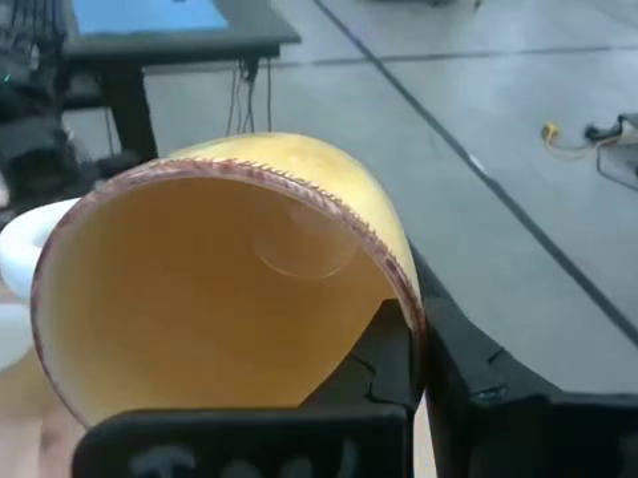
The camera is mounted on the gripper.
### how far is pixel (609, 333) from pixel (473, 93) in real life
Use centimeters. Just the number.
200.5

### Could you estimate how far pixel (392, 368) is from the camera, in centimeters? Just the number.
6.9

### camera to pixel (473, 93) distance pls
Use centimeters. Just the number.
304.8

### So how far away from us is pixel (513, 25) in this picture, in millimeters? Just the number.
4075

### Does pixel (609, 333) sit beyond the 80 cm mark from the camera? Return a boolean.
true

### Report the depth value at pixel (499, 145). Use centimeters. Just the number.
260.5

